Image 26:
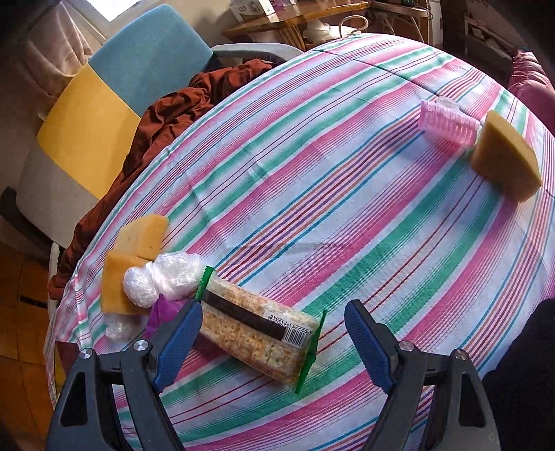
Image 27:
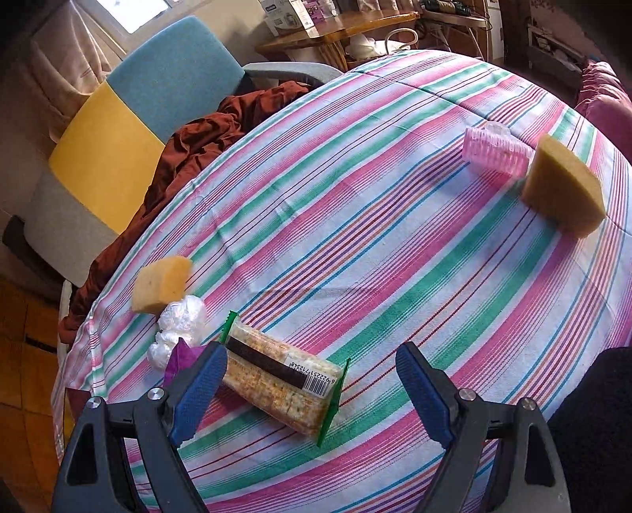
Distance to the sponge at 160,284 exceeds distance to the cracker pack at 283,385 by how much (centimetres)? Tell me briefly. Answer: Roughly 6.8 cm.
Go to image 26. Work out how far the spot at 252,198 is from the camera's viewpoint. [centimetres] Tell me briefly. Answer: 20.3 cm, roughly.
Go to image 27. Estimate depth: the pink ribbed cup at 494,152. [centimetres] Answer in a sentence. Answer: It's 14.1 cm away.
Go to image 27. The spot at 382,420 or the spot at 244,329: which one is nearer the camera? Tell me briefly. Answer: The spot at 382,420, by the look of it.
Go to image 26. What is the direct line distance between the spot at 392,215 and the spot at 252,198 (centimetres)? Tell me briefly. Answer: approx 12.8 cm
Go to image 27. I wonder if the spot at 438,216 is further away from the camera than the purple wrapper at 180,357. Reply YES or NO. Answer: YES
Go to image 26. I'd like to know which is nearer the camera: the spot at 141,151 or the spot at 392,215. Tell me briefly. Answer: the spot at 392,215
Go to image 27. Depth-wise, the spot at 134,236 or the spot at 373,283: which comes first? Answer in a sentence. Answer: I'd say the spot at 373,283.
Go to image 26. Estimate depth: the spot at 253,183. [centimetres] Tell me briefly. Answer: 21.0 cm.
